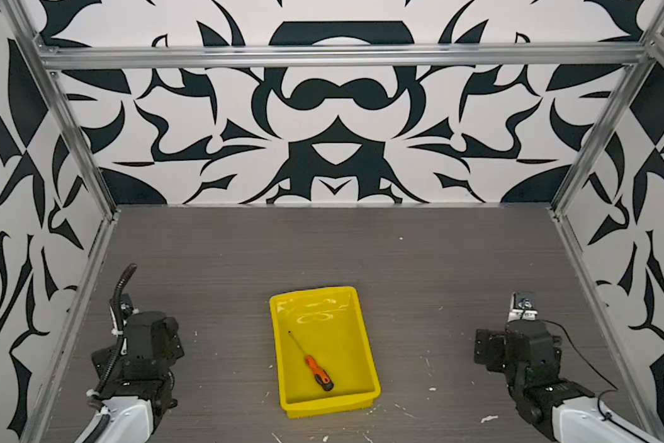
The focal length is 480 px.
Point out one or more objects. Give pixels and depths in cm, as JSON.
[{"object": "orange black screwdriver", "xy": [320, 379], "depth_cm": 91.3}, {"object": "yellow plastic bin", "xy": [326, 363], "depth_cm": 94.6}]
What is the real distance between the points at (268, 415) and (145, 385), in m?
0.295
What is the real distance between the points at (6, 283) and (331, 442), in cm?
66.7
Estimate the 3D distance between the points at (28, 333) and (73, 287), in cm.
17.9
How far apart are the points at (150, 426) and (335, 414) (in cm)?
38.1
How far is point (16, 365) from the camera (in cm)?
91.5
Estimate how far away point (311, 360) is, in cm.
94.9
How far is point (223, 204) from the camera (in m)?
1.265
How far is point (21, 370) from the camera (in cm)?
92.1
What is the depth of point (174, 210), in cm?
127.4
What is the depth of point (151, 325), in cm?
68.5
